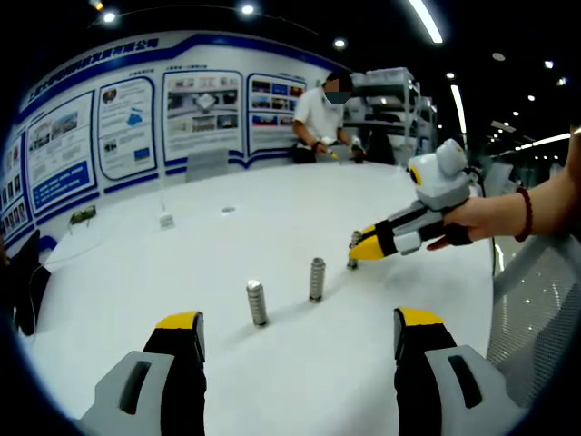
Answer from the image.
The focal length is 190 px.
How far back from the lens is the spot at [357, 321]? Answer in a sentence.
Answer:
The spot at [357, 321] appears at a camera distance of 0.6 feet.
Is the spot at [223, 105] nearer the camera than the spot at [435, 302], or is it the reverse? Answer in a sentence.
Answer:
Out of the spot at [223, 105] and the spot at [435, 302], closest to the camera is the spot at [435, 302].
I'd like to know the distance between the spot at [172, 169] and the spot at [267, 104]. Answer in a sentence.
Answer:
A straight line from the spot at [172, 169] to the spot at [267, 104] would be 4.6 feet long.
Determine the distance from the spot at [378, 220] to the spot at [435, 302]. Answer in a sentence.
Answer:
The Euclidean distance from the spot at [378, 220] to the spot at [435, 302] measures 0.9 feet.
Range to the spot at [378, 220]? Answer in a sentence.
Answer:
The spot at [378, 220] has a depth from the camera of 1.4 feet.
